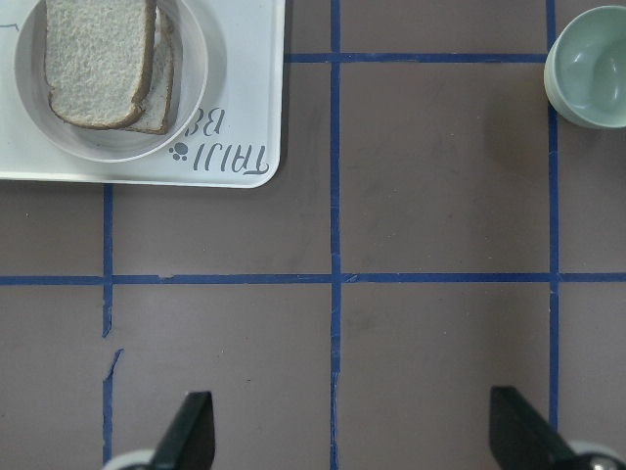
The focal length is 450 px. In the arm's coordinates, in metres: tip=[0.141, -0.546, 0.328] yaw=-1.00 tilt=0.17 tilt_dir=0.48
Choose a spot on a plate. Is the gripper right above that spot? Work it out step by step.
Plate: pixel (96, 146)
Where the gripper would land: (323, 307)
Gap right in the picture: about -0.240 m
Gap up in the picture: about 0.178 m
Picture right, in the arm's axes = (cos(yaw), sin(yaw)) = (cos(-1.00), sin(-1.00)) = (0.540, -0.841)
Picture up, in the arm's axes = (-sin(yaw), cos(yaw)) = (0.841, 0.540)
Move = gap right * picture right + gap up * picture up = -0.240 * (0.540, -0.841) + 0.178 * (0.841, 0.540) = (0.020, 0.298) m
Goal = tip + move = (0.141, -0.546) + (0.020, 0.298) = (0.161, -0.248) m
Length of the move = sqrt(0.020^2 + 0.298^2) = 0.299 m
Lined up (within 0.02 m)? 0.299 >= 0.02, so no
